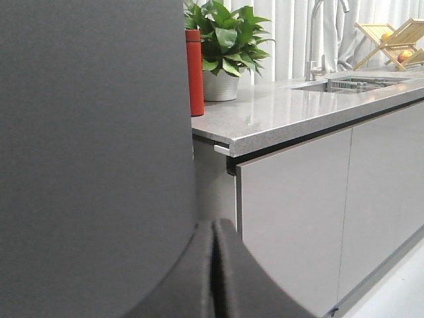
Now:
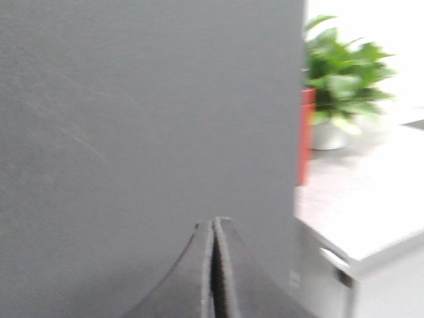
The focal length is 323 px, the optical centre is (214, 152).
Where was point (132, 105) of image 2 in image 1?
out of view
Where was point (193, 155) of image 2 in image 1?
[99, 20]
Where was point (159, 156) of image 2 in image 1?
[74, 16]
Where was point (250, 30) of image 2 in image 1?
out of view
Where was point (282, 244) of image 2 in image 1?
[173, 109]
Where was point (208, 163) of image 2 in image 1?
[111, 30]
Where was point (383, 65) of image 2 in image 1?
[260, 29]
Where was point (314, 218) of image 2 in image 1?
[208, 128]
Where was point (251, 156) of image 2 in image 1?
[143, 31]
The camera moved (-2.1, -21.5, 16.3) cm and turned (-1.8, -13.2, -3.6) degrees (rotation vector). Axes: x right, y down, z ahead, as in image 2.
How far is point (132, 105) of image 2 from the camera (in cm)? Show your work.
Same point in image 1: out of view, so can't triangulate
Depth by eye ≈ 29.0 cm
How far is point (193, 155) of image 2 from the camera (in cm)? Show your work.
Same point in image 1: (99, 20)
Lens distortion: small
Corrected for the turn = (99, 20) rotated by (1.8, 13.2, 3.6) degrees = (185, 10)
Disparity in y = 10 − 155 = -145 px
Pixels from centre = 10 − 152 = -142 px
Depth = (focal length × move down − pixels from centre × move ahead) ÷ disparity = (323 × (-21.5) − (-142) × 16.3) ÷ (-145) = (-6944.5 − (-2314.6)) ÷ (-145) = -4629.9 ÷ (-145) = 31.9 cm
